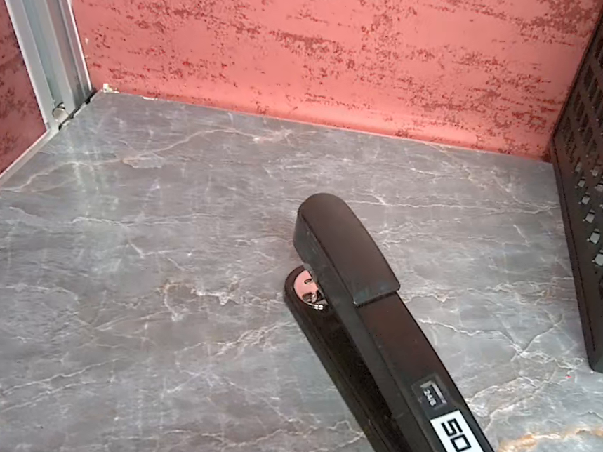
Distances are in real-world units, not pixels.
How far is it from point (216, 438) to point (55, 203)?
7.48 inches

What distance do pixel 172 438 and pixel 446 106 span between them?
13.75 inches

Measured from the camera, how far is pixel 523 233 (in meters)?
0.32

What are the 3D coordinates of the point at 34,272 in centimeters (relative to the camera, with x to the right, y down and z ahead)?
(-14.1, 2.5, 27.7)

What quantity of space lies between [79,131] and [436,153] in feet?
0.91

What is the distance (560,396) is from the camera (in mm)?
222

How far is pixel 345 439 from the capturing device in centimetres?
20.5

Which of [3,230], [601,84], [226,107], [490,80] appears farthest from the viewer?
[226,107]

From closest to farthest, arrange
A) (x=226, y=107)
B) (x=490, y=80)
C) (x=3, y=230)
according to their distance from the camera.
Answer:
(x=3, y=230), (x=490, y=80), (x=226, y=107)

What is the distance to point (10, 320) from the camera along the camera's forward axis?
0.25 m

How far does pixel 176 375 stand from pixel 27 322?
0.265 ft

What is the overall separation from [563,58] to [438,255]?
21.7 cm

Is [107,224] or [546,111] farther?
[546,111]

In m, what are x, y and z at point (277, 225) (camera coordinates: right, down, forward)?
(-0.013, 0.001, 0.316)

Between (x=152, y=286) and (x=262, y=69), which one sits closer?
(x=152, y=286)

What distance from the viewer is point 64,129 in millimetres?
386

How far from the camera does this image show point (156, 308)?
10.25 inches

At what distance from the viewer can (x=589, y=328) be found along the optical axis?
0.25m

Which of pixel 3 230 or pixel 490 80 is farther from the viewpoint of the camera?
pixel 490 80

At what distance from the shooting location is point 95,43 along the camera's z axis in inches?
18.22

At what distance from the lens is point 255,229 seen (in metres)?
0.31

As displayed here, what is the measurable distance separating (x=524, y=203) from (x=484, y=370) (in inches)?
6.51

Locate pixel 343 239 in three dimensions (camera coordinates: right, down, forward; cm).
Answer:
(2.1, 0.7, 21.8)
